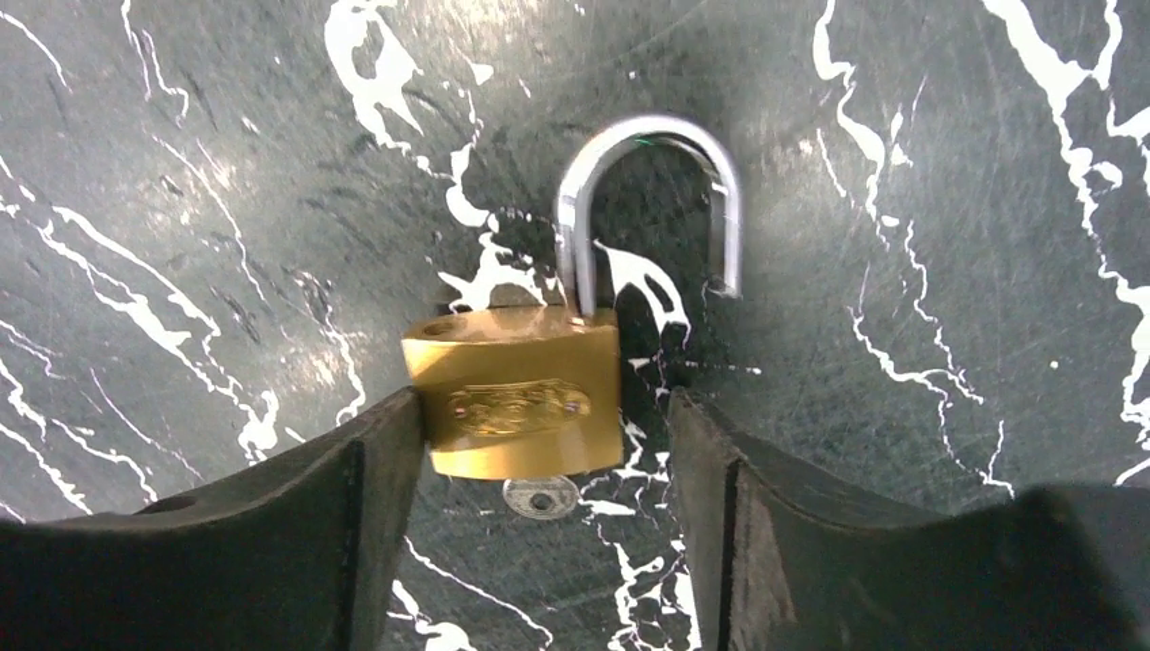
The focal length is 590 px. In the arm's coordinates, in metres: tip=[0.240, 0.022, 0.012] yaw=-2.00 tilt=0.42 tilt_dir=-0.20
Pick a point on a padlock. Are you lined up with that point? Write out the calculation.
Padlock: pixel (513, 366)
Where the gripper would land: (545, 401)
Gap right in the picture ≈ -0.006 m
Gap up in the picture ≈ 0.015 m
Picture right, in the arm's axes = (cos(yaw), sin(yaw)) = (cos(-2.00), sin(-2.00)) = (-0.416, -0.909)
Picture up, in the arm's axes = (-sin(yaw), cos(yaw)) = (0.909, -0.416)
Move = gap right × picture right + gap up × picture up = -0.006 × (-0.416, -0.909) + 0.015 × (0.909, -0.416) = (0.016, -0.001) m
New position = tip + move = (0.240, 0.022) + (0.016, -0.001) = (0.256, 0.021) m
Distance to move = √(0.016² + (-0.001)²) = 0.016 m
Lined up (within 0.02 m)? 0.016 < 0.02, so yes
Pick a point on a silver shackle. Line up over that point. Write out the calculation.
Silver shackle: pixel (636, 132)
Where the gripper would land: (545, 401)
Gap right in the picture ≈ 0.020 m
Gap up in the picture ≈ 0.065 m
Picture right, in the arm's axes = (cos(yaw), sin(yaw)) = (cos(-2.00), sin(-2.00)) = (-0.416, -0.909)
Picture up, in the arm's axes = (-sin(yaw), cos(yaw)) = (0.909, -0.416)
Move = gap right × picture right + gap up × picture up = 0.020 × (-0.416, -0.909) + 0.065 × (0.909, -0.416) = (0.051, -0.045) m
New position = tip + move = (0.240, 0.022) + (0.051, -0.045) = (0.291, -0.023) m
Distance to move = √(0.051² + (-0.045)²) = 0.068 m
Lined up already (within 0.02 m)? 0.068 ≥ 0.02, so no
